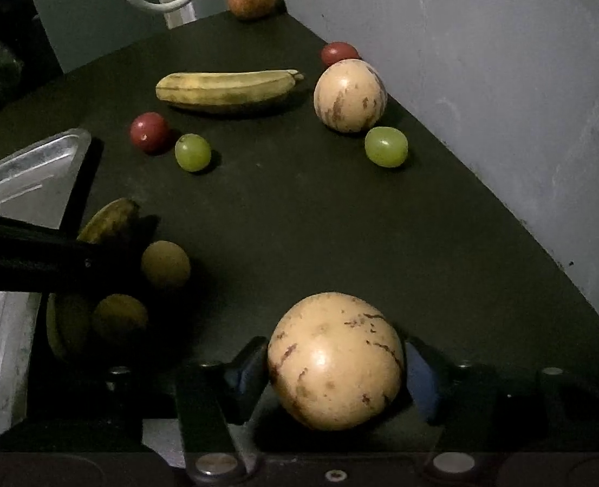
Query: Between the pale streaked melon at x=336, y=361 and the spot at x=479, y=311, which is nearer the lens?
Result: pale streaked melon at x=336, y=361
Query: Which one's nearer, the spot at x=312, y=325 or the spot at x=252, y=278?
Result: spot at x=312, y=325
Query: Work out how far the spot at x=338, y=414 is from the camera's viewpoint. (Unit: centimetres) No need to be exact. Number only.
Result: 13
Query: Is the spot at x=542, y=58 farther from the camera than the spot at x=87, y=85, or is it the other way around?
Result: spot at x=87, y=85
